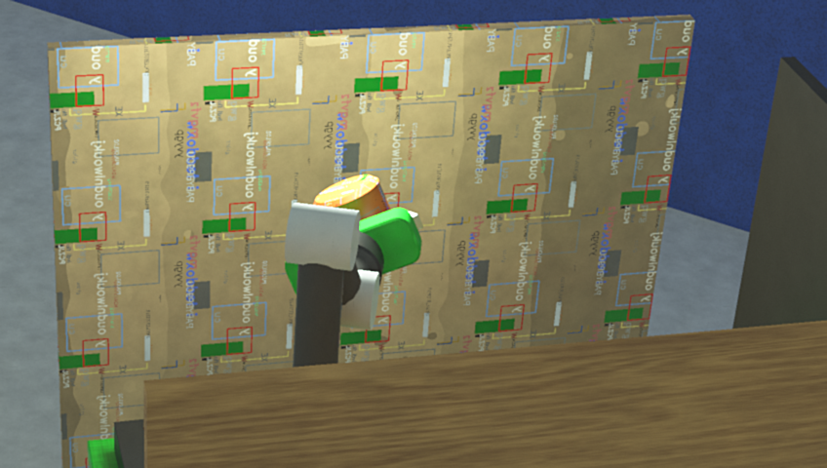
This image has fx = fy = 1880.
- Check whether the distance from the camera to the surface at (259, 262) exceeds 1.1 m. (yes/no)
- Yes.
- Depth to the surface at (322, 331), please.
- 1.9 m.
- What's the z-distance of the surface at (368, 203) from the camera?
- 2.2 m.
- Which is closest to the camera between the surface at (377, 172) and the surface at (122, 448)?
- The surface at (122, 448).
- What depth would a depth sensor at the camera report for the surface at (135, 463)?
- 2.3 m.
